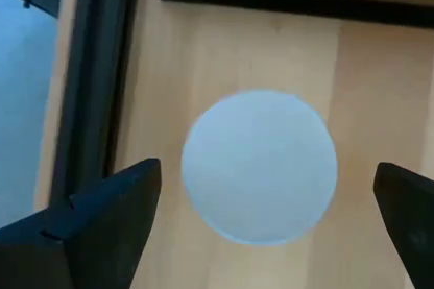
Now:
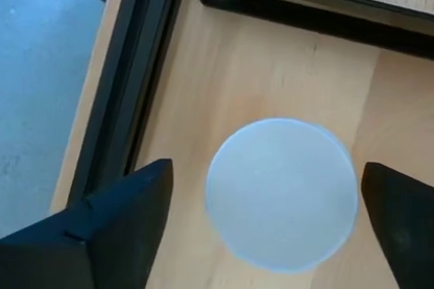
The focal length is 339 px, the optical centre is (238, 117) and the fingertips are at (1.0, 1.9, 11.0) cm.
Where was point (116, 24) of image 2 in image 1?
[72, 29]
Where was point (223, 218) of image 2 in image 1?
[208, 198]
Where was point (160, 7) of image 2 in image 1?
[116, 10]
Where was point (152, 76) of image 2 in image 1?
[118, 78]
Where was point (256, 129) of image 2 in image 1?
[228, 104]
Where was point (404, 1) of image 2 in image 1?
out of view
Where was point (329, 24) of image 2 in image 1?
[287, 3]
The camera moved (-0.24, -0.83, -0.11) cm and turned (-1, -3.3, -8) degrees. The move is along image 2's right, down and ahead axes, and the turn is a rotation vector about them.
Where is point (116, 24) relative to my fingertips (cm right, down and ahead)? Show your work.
Match in image 1: (72, 29)
Lens distortion: small
Without the rotation = (72, 29) rotated by (1, 3.3, 8) degrees = (109, 4)
Disparity in y = 4 − 24 = -20 px
Pixels from centre = 4 − 117 = -113 px
Depth = (focal length × move down − pixels from centre × move ahead) ÷ disparity = (339 × (-0.83) − (-113) × (-0.11)) ÷ (-20) = (-281.37 − 12.43) ÷ (-20) = -293.8 ÷ (-20) = 14.7 cm
Right of the camera = (x − centre x) × depth ÷ focal length = (116 − 238) × 14.7 ÷ 339 = -5.3 cm
Down from the camera = (y − centre y) × depth ÷ focal length = (24 − 117) × 14.7 ÷ 339 = -4.0 cm
From the fingertips = (right, down, depth) − fingertips = (-5.3, -4.0, 14.7) − (1.0, 1.9, 11.0) = (-6.3, -5.9, 3.7) cm
Would closing now pinch that exact spot? no
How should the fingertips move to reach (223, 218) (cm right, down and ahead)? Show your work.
Match in image 1: (208, 198)
Lens distortion: small
Without the rotation = (208, 198) rotated by (1, 3.3, 8) degrees = (217, 188)
Disparity in y = 188 − 218 = -30 px
Pixels from centre = 188 − 117 = 71 px
Depth = (focal length × move down − pixels from centre × move ahead) ÷ disparity = (339 × (-0.83) − 71 × (-0.11)) ÷ (-30) = (-281.37 − (-7.81)) ÷ (-30) = -273.56 ÷ (-30) = 9.1 cm
Right of the camera = (x − centre x) × depth ÷ focal length = (223 − 238) × 9.1 ÷ 339 = -0.4 cm
Down from the camera = (y − centre y) × depth ÷ focal length = (218 − 117) × 9.1 ÷ 339 = 2.7 cm
From the fingertips = (right, down, depth) − fingertips = (-0.4, 2.7, 9.1) − (1.0, 1.9, 11.0) = (-1.4, 0.8, -1.9) cm
Would closing now pinch that exact spot? yes
